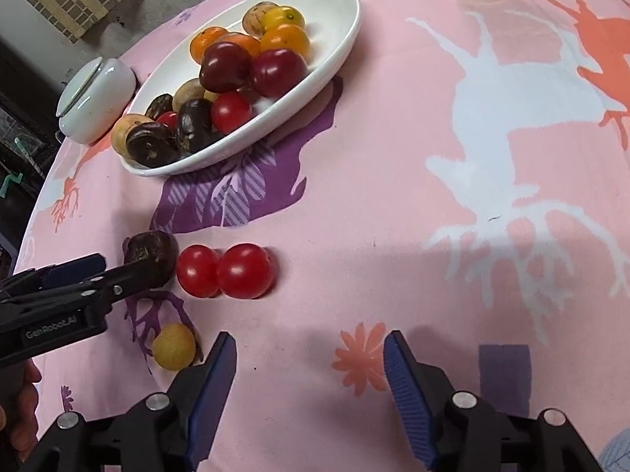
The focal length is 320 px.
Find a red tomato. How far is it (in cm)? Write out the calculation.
Pixel: (197, 261)
Opposite edges: (196, 244), (197, 297)
Apparent size = sqrt((197 - 196)**2 + (297 - 244)**2) = 53 px
Real size ~ 3.0 cm
Depth = focal length * real size / apparent size = 320 * 3.0 / 53 = 18.1 cm
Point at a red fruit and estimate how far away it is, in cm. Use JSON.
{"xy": [279, 69], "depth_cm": 18.6}
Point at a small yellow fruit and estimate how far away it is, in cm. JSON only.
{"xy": [174, 348], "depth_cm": 16.4}
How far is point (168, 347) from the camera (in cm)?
16.4
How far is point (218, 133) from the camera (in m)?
0.216
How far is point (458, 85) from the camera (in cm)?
16.6
